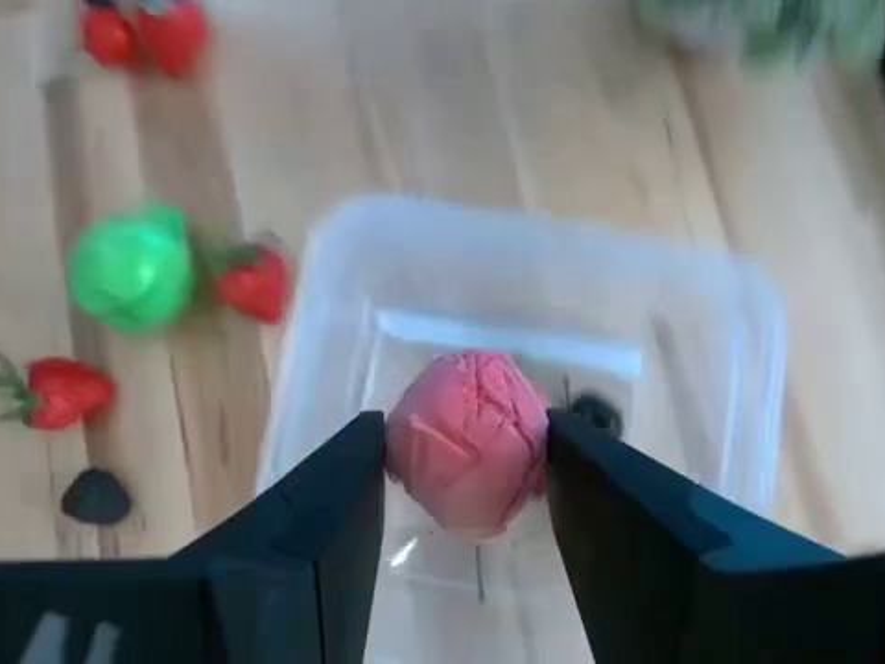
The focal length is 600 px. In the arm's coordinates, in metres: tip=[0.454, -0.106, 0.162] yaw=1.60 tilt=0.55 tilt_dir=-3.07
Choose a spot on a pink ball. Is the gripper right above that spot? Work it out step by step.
Pink ball: at (467, 421)
Spot straight below the gripper: (471, 437)
Offset right in the picture: about -0.002 m
Offset up in the picture: about 0.003 m
Picture right, in the arm's axes = (cos(yaw), sin(yaw)) = (cos(1.60), sin(1.60)) = (-0.029, 1.000)
Picture up, in the arm's axes = (-sin(yaw), cos(yaw)) = (-1.000, -0.029)
Move = offset right * picture right + offset up * picture up = -0.002 * (-0.029, 1.000) + 0.003 * (-1.000, -0.029) = (-0.003, -0.002) m
Target = tip + move = (0.454, -0.106) + (-0.003, -0.002) = (0.451, -0.108) m
Distance to move = sqrt((-0.003)^2 + (-0.002)^2) = 0.004 m
Lined up (within 0.02 m)? 0.004 < 0.02, so yes
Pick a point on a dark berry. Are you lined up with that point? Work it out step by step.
Dark berry: at (94, 500)
Spot straight below the gripper: (471, 437)
Offset right in the picture: about -0.148 m
Offset up in the picture: about -0.023 m
Picture right, in the arm's axes = (cos(yaw), sin(yaw)) = (cos(1.60), sin(1.60)) = (-0.029, 1.000)
Picture up, in the arm's axes = (-sin(yaw), cos(yaw)) = (-1.000, -0.029)
Move = offset right * picture right + offset up * picture up = -0.148 * (-0.029, 1.000) + (-0.023) * (-1.000, -0.029) = (0.027, -0.147) m
Target = tip + move = (0.454, -0.106) + (0.027, -0.147) = (0.481, -0.253) m
Distance to move = sqrt(0.027^2 + (-0.147)^2) = 0.149 m
Lined up (within 0.02 m)? 0.149 >= 0.02, so no
